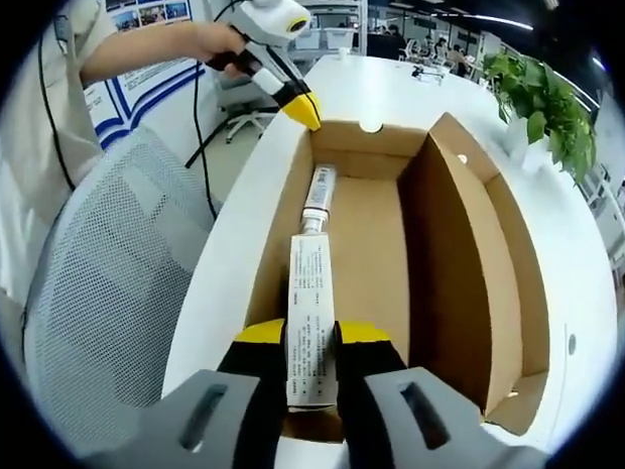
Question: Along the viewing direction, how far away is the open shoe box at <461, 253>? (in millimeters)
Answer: 144 millimeters

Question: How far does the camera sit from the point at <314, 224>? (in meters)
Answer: 0.222 meters

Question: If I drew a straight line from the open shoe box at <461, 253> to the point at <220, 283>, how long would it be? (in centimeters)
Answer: 23.9 centimeters

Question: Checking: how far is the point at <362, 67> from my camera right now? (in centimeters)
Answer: 77.6 centimeters

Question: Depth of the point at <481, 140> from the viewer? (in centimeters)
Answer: 37.5 centimeters

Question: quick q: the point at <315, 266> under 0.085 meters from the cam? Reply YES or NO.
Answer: NO

